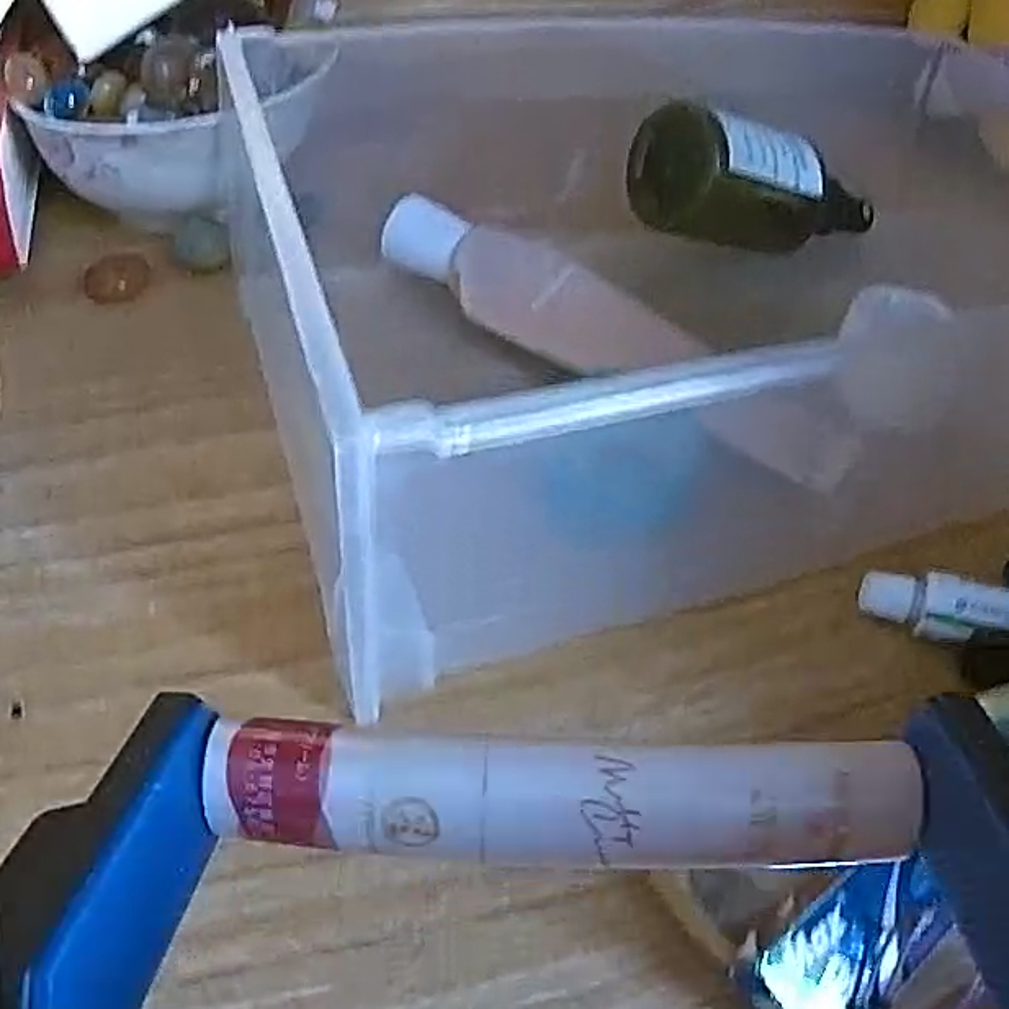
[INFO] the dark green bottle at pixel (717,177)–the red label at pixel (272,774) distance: 222 mm
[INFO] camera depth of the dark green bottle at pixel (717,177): 280 mm
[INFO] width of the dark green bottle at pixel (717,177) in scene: 38 mm
